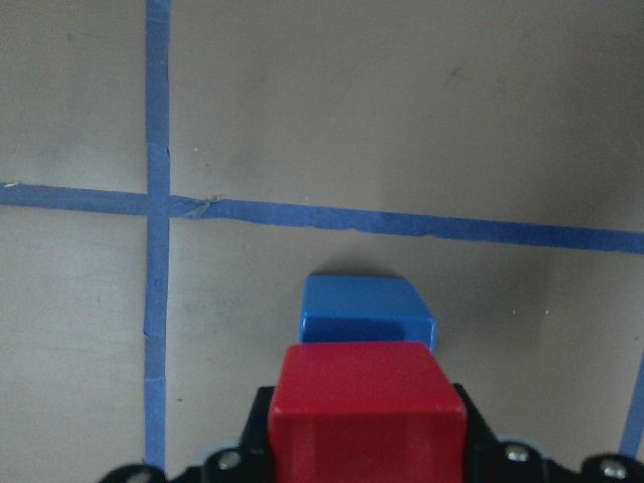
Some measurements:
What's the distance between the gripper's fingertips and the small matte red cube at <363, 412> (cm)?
3 cm
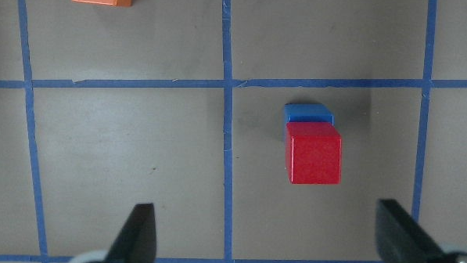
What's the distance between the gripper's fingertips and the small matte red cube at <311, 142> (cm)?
20 cm
